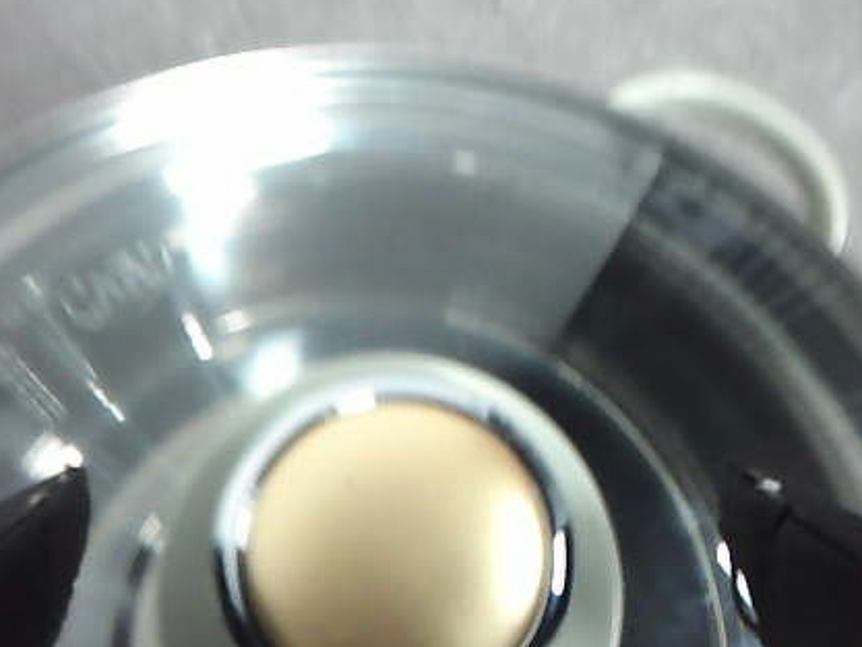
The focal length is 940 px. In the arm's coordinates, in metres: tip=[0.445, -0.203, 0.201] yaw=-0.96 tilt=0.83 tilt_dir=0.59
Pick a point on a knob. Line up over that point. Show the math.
Knob: at (395, 561)
Going straight down, the gripper lands at: (405, 492)
Gap right in the image ≈ -0.001 m
Gap up in the image ≈ -0.012 m
Image right, in the arm's axes = (cos(yaw), sin(yaw)) = (cos(-0.96), sin(-0.96)) = (0.574, -0.819)
Image up, in the arm's axes = (-sin(yaw), cos(yaw)) = (0.819, 0.574)
Move = gap right × image right + gap up × image up = -0.001 × (0.574, -0.819) + (-0.012) × (0.819, 0.574) = (-0.010, -0.006) m
Target = tip + move = (0.445, -0.203) + (-0.010, -0.006) = (0.435, -0.209) m
Length of the move = √((-0.010)² + (-0.006)²) = 0.012 m
Lined up before moving (within 0.02 m)? 0.012 < 0.02, so yes
